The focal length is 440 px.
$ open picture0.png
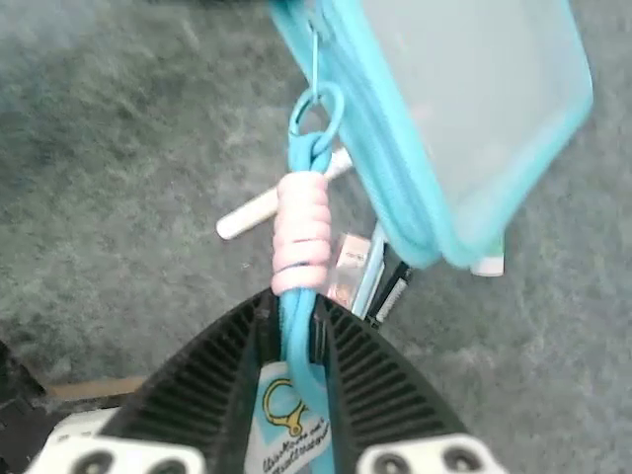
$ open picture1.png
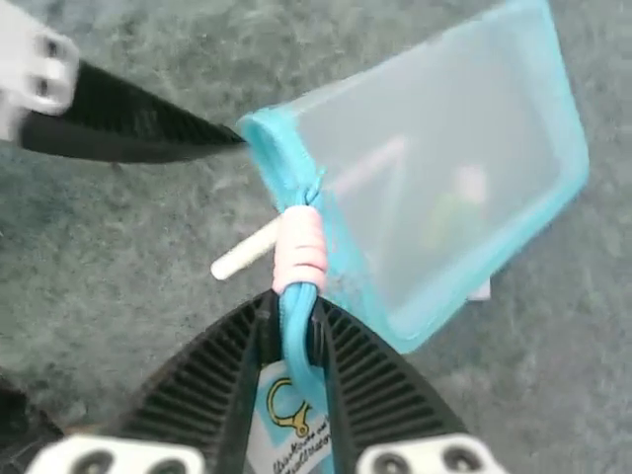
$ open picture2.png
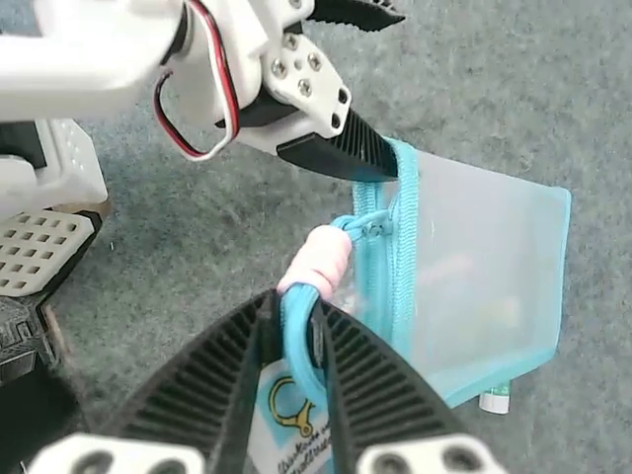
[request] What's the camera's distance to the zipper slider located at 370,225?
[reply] 182 millimeters.
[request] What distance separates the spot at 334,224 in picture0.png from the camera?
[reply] 270 millimeters.
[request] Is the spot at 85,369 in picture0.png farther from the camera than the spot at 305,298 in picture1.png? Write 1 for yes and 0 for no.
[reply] 1
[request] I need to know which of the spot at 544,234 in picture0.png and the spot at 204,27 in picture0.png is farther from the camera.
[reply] The spot at 544,234 in picture0.png.
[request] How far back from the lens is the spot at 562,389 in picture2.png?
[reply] 338 millimeters.
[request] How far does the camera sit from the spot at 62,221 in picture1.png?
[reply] 256 millimeters.
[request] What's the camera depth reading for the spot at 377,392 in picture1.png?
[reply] 93 millimeters.
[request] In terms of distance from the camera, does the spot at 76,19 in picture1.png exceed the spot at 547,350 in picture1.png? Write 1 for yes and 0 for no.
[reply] 0
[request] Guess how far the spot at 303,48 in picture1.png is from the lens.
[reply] 272 millimeters.
